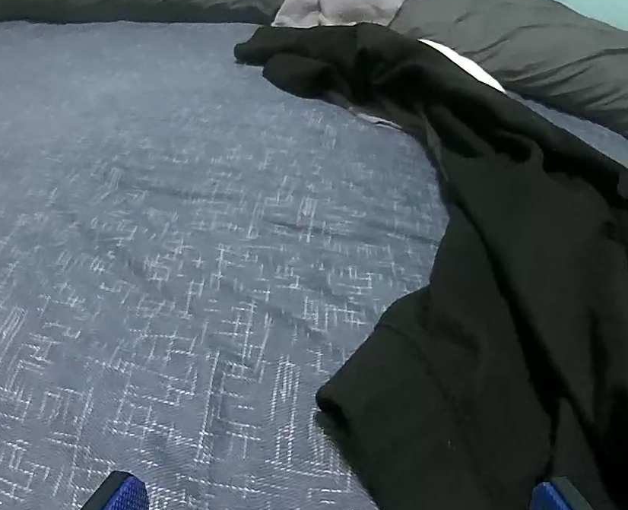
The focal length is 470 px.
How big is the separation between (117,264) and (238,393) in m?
0.104

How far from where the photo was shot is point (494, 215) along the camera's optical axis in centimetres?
29.9

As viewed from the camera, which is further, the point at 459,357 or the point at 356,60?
the point at 356,60

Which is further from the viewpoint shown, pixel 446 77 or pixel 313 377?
pixel 446 77

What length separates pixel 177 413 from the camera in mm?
177

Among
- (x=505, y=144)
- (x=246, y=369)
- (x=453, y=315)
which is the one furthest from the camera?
(x=505, y=144)

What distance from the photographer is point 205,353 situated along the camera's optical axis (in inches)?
8.05

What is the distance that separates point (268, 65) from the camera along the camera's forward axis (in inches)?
22.03

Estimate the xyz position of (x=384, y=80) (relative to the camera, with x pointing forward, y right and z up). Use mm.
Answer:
(487, 74, 196)

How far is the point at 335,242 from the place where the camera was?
29.5 centimetres

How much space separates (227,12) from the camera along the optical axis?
72.3 cm

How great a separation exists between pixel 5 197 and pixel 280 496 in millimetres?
269

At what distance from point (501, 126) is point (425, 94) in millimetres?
107

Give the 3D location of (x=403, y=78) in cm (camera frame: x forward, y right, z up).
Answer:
(47.0, 9.2, 19.2)

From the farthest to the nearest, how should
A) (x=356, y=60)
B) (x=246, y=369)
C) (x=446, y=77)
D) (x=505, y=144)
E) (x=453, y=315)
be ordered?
1. (x=356, y=60)
2. (x=446, y=77)
3. (x=505, y=144)
4. (x=453, y=315)
5. (x=246, y=369)

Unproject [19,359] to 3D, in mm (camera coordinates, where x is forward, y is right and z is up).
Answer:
(178, -135, -41)

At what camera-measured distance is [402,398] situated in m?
0.184

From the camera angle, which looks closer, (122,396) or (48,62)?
(122,396)

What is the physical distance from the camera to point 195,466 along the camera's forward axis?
16.2 cm

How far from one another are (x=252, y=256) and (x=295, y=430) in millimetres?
114

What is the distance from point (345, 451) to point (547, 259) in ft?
0.539

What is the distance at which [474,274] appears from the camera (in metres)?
0.263

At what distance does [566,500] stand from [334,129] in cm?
40.9
